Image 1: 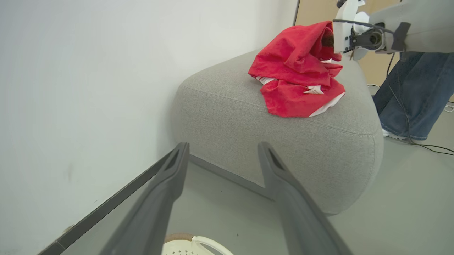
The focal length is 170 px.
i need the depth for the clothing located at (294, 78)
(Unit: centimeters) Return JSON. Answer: {"value_cm": 35.3}
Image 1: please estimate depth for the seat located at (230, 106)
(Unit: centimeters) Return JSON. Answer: {"value_cm": 42.0}
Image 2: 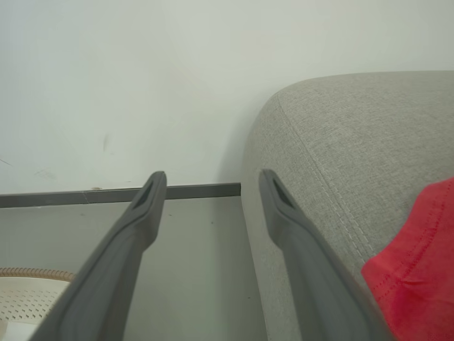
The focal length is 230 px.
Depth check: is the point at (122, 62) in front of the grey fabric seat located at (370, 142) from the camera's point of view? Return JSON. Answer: {"value": false}
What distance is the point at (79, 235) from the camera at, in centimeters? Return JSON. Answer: {"value_cm": 50.2}
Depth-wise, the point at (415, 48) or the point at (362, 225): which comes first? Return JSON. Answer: {"value": "point at (362, 225)"}
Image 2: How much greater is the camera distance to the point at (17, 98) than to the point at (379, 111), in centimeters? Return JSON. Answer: {"value_cm": 12.9}
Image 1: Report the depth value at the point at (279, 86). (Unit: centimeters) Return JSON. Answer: {"value_cm": 35.8}
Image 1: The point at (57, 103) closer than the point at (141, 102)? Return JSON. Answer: {"value": true}
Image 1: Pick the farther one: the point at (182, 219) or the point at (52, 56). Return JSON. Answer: {"value": "point at (182, 219)"}
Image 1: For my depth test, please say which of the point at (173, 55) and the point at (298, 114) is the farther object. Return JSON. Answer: {"value": "point at (173, 55)"}
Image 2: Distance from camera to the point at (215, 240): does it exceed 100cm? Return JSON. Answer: {"value": false}
